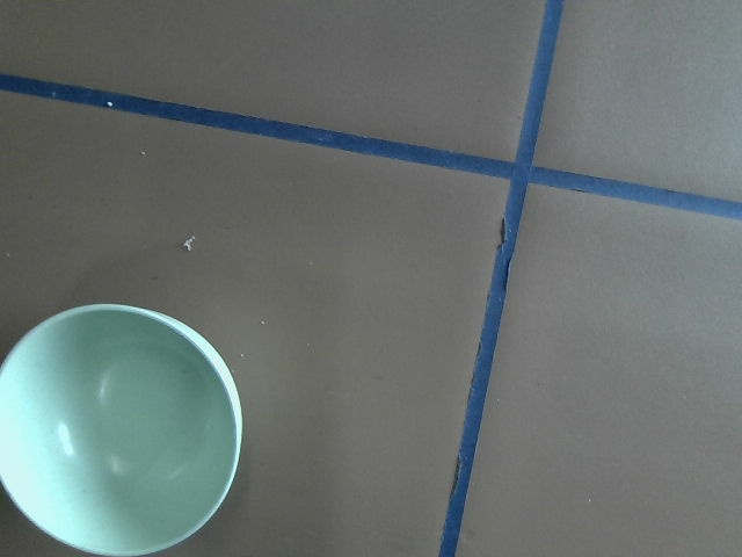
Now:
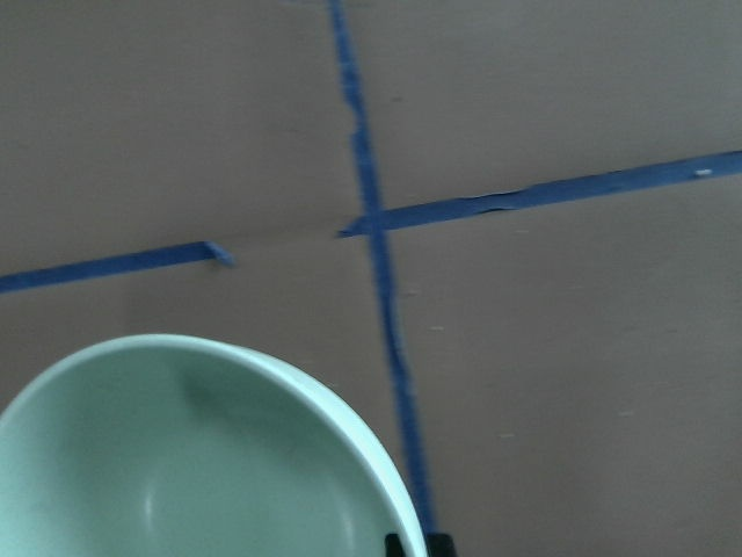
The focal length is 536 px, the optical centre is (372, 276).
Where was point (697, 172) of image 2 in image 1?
[107, 104]
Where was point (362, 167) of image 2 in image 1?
out of view
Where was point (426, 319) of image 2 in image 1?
out of view
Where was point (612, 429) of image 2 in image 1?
[4, 268]
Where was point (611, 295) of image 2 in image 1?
[27, 173]
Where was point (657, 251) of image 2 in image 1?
[66, 151]
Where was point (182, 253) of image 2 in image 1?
out of view
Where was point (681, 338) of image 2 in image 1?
[64, 217]
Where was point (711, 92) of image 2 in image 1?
[132, 50]
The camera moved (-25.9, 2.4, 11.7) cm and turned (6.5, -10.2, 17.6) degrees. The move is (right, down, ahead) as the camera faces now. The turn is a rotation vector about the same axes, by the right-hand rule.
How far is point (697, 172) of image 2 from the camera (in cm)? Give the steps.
Match in image 1: (107, 104)
Lens distortion: small
With the camera's turn undone = (107, 104) rotated by (-6.5, 10.2, -17.6) degrees = (194, 243)
Parallax in x = 194 − 697 = -503 px
Pixels from centre = 194 − 372 = -178 px
Depth = (focal length × move right − pixels from centre × move ahead) / parallax = (536 × (-25.9) − (-178) × 11.7) / (-503) = (-13882.4 − (-2082.6)) / (-503) = -11799.8 / (-503) = 23.5 cm
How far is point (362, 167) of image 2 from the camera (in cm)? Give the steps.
Match in image 1: out of view, so can't triangulate
Depth by eye ≈ 26.6 cm
